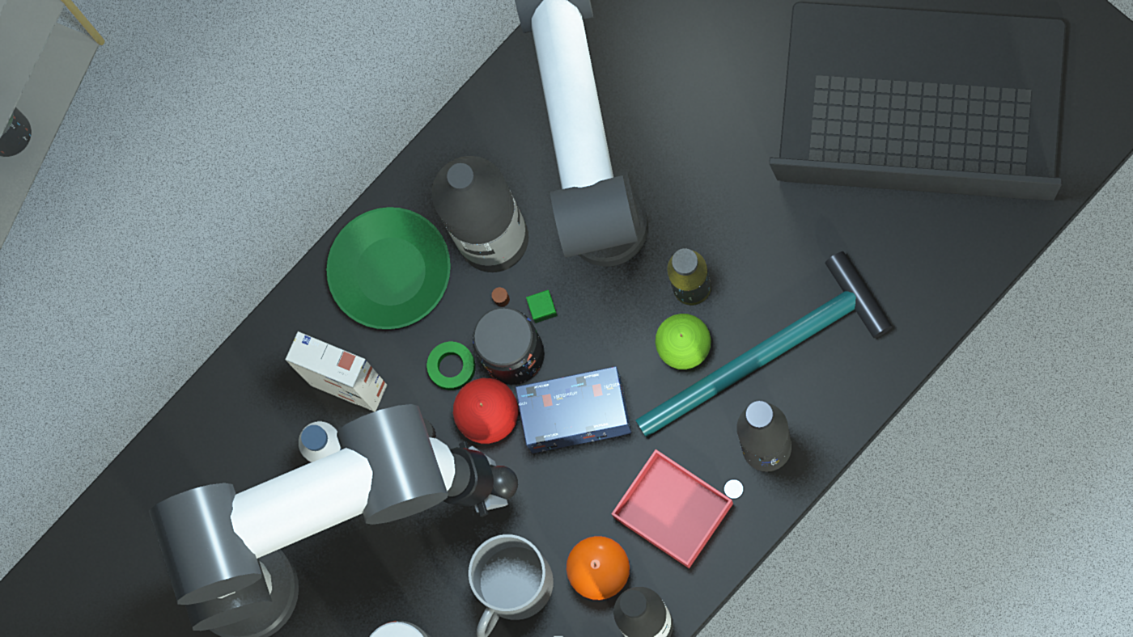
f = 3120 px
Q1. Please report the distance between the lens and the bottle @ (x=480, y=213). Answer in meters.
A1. 3.60 metres

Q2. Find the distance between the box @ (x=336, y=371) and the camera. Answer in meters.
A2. 3.67 metres

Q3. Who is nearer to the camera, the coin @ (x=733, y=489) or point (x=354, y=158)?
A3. The coin @ (x=733, y=489)

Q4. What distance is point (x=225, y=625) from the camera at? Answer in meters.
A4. 3.67 metres

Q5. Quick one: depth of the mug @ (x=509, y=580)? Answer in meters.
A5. 3.76 metres

